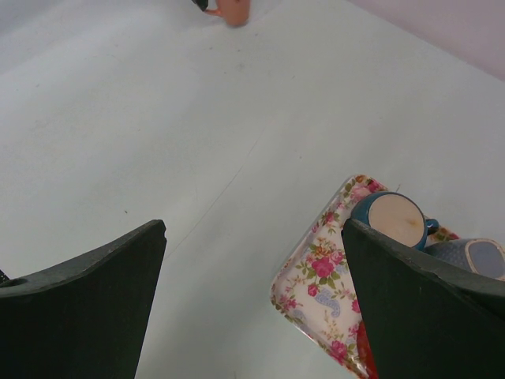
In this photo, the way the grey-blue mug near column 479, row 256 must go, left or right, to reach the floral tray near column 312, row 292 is left.
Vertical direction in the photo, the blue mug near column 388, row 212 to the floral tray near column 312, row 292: down.
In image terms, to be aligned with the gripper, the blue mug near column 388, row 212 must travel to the left.
